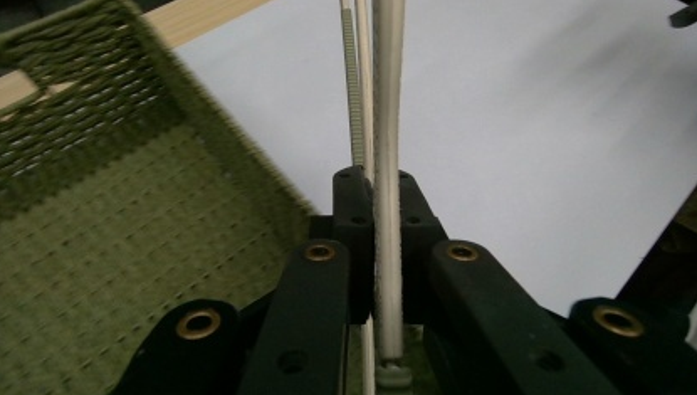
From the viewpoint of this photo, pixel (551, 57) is 44.9cm away.
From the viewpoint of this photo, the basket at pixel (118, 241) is 30.5cm away.
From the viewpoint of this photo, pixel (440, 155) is 37.2cm away.
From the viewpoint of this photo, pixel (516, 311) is 6.1cm away.
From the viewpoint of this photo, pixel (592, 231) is 34.7cm away.
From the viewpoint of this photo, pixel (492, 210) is 34.8cm away.
